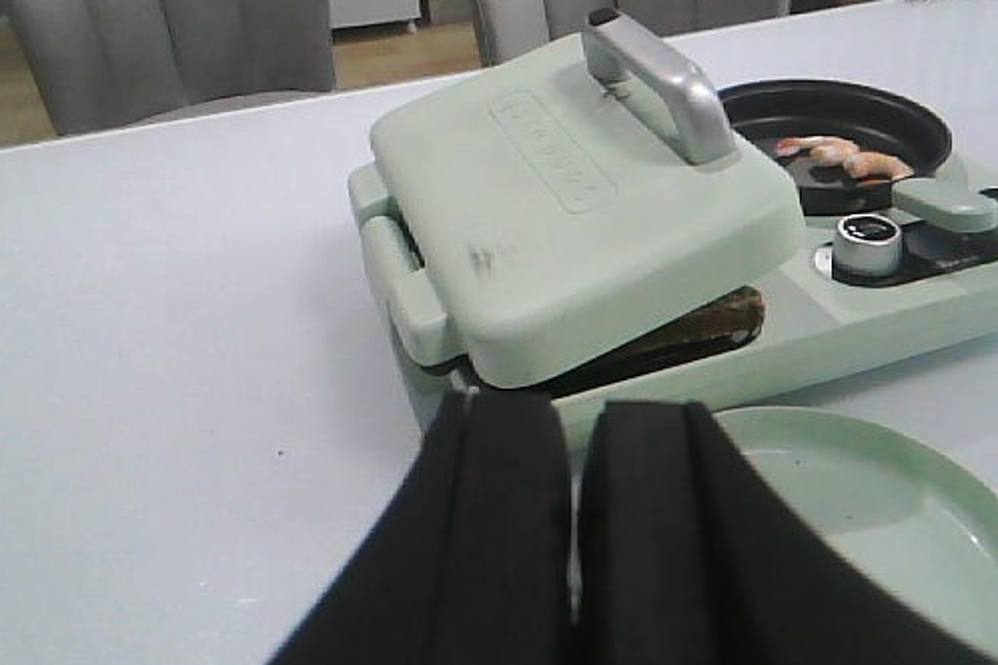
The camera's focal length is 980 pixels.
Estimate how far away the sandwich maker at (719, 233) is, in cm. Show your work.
Actual size ≈ 17.6 cm
Edge pixels: (666, 42), (765, 395)
Size in pixels = √((765 − 666)² + (395 − 42)²) = 367 px
Distance from the camera = focal length × actual size / size in pixels = 980 × 17.6 / 367 = 47.0 cm
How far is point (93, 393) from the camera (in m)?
0.532
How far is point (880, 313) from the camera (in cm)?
47.1
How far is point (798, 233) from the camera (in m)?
0.433
